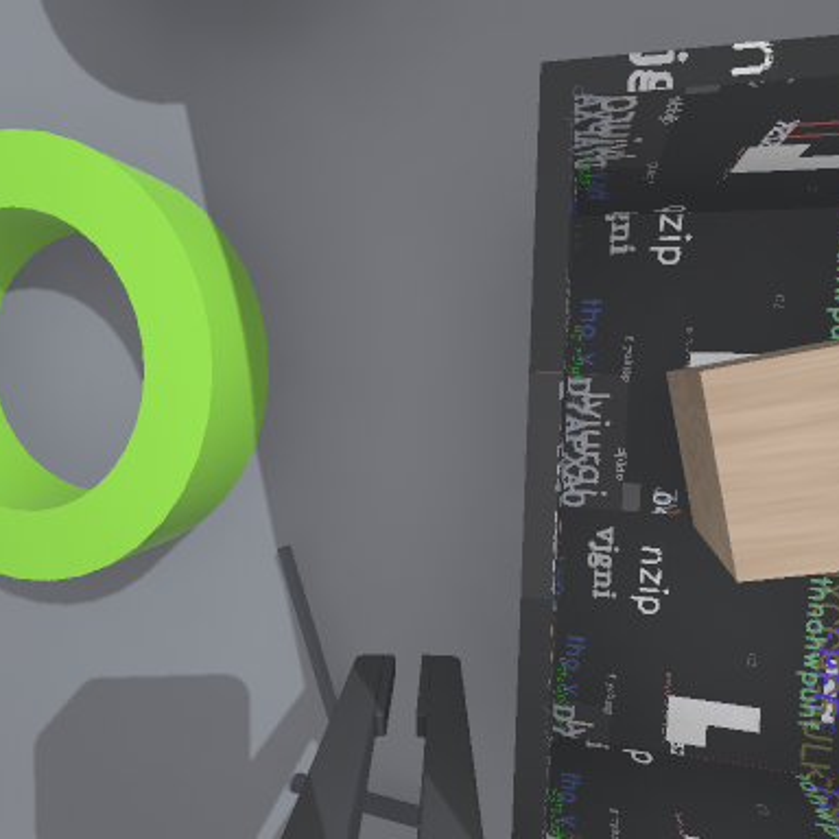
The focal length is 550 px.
The side of the gripper that the driver bit near <309, 630> is on is the left.
The off-center distance of the driver bit near <376, 805> from the gripper centerline is 1.2cm to the left.
Aligning the claw with the bin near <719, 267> in the gripper's own frame takes 6.7cm to the right and 7.8cm up.
Only counting the approach direction, the driver bit near <309, 630> is forward of the fingertip plane by 3.2cm.
The forward offset of the driver bit near <376, 805> from the gripper's fingertips along the gripper's pointing direction is 1.8cm.
Only counting the approach direction, the bin is forward of the fingertip plane by 3.2cm.
The along-axis distance from the fingertips to point <140, 483> works out to 2.8cm.
To line the gripper up with point <140, 483>, it should move 6.7cm to the left and 2.8cm up.
